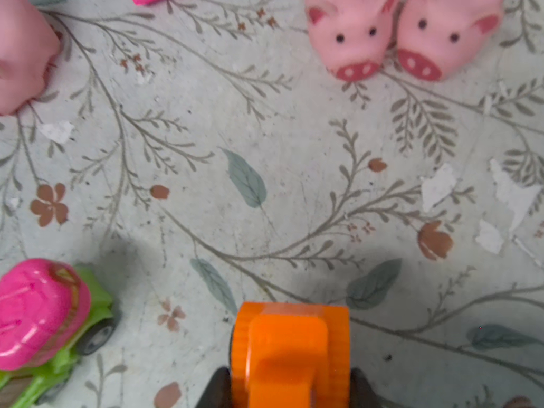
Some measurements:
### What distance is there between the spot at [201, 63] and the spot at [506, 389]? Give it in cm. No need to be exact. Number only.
16

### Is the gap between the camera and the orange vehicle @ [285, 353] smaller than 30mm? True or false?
false

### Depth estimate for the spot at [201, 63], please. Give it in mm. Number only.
152

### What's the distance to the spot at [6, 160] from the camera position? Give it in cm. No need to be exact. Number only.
16

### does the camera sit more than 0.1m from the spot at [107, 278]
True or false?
true

